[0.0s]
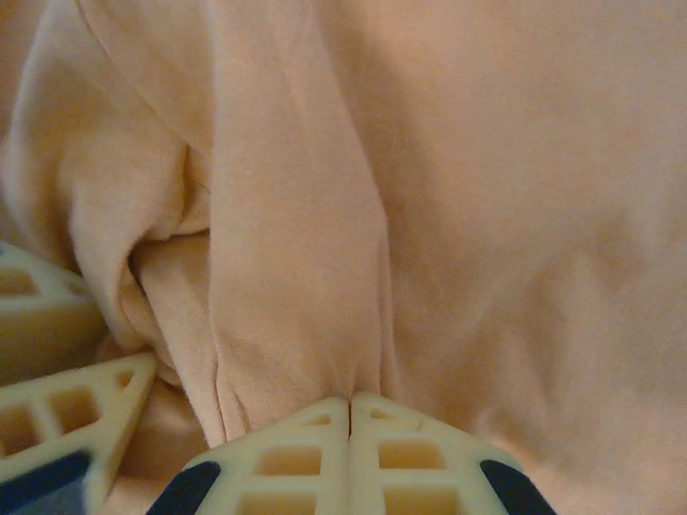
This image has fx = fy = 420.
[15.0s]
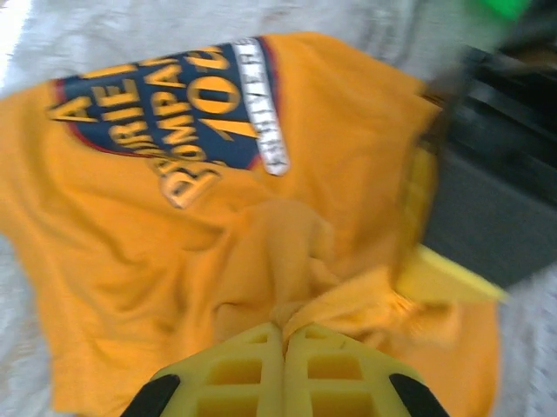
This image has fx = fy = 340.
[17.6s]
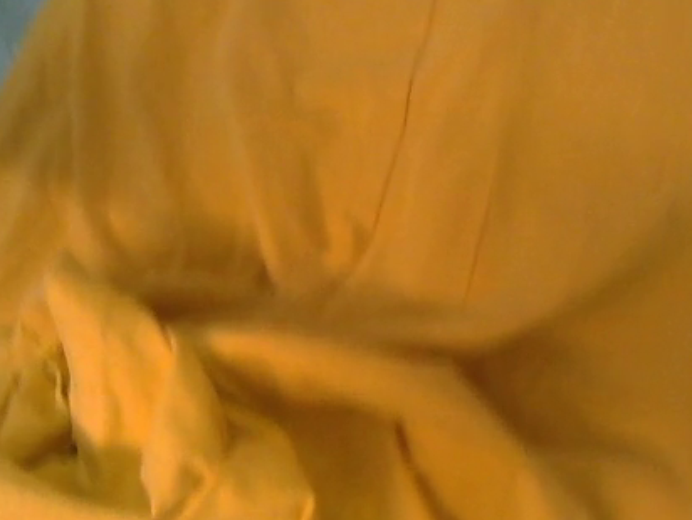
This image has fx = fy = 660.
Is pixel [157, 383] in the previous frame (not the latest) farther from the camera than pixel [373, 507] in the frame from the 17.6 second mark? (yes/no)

No.

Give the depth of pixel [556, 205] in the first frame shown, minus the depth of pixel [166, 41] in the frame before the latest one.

-6.0 inches.

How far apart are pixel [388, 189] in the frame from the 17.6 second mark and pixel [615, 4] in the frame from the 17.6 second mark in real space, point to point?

4.8 inches.

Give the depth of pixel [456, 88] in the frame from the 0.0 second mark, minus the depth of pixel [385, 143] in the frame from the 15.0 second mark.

-9.3 inches.

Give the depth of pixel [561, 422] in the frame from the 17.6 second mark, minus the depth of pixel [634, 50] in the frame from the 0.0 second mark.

5.3 inches.

